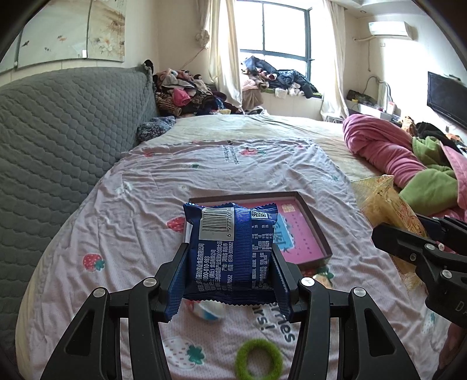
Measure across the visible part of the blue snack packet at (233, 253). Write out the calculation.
True span: about 5.0 cm
Edges: (188, 253), (271, 253)
Span in the image = 271 - 188 = 83 px
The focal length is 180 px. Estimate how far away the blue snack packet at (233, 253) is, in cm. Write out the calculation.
Distance from the camera = focal length * true span / span in the image = 180 * 5.0 / 83 = 10.8 cm
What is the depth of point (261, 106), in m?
2.251
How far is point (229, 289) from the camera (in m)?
0.099
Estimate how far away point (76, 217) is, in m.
0.415
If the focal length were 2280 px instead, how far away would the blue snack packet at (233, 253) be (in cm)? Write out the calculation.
Distance from the camera = focal length * true span / span in the image = 2280 * 5.0 / 83 = 137.3 cm
